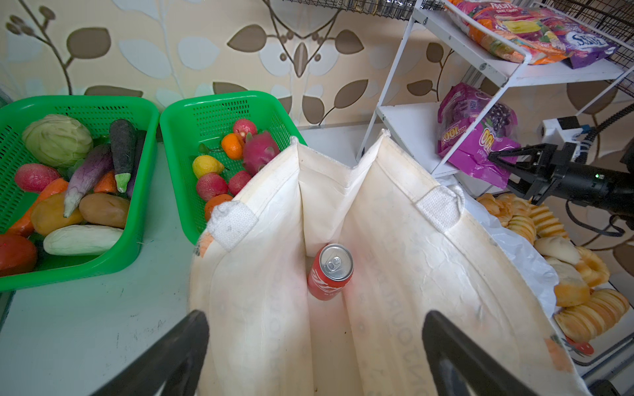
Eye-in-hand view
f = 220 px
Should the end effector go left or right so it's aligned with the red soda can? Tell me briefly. Right, judging by the image.
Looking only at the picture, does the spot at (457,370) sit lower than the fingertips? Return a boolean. True.
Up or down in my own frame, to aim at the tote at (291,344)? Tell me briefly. I'd say down.
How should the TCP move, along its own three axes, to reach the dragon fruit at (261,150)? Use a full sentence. Move the gripper 111 mm left, 37 mm down and 396 mm forward.
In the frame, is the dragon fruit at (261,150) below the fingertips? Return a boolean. False.
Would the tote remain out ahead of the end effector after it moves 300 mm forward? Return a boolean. false
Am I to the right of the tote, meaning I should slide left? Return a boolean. true
